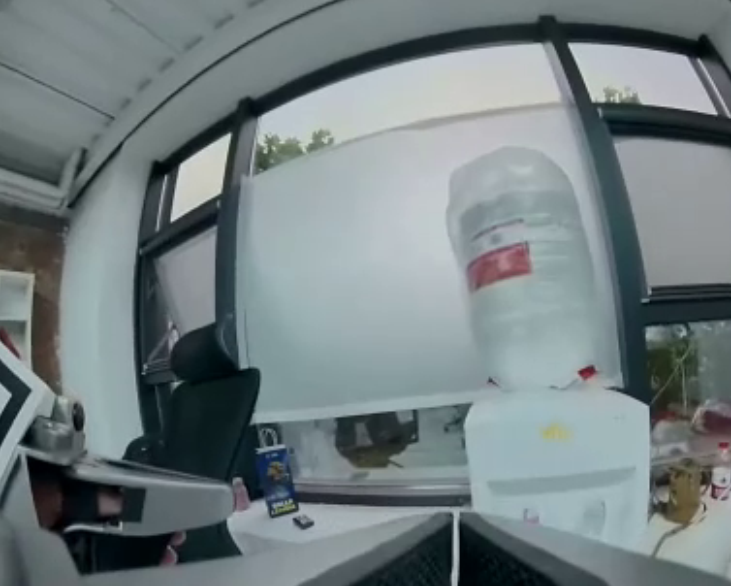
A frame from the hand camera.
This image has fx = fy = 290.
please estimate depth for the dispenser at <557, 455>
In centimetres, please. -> 31.8 cm.
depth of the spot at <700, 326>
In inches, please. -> 28.3 in.
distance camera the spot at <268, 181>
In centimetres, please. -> 159.0 cm.
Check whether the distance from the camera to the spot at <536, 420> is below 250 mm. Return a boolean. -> False
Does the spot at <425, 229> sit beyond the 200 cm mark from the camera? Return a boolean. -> False
